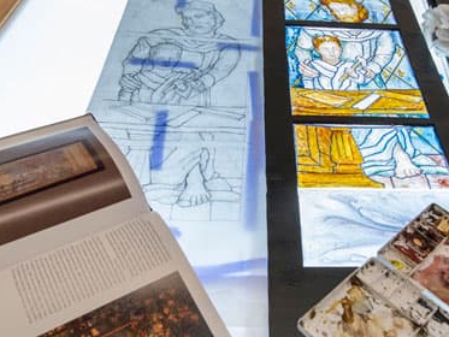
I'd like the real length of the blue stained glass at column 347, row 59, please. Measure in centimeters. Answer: 17.8
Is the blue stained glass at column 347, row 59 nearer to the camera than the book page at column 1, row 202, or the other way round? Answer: book page
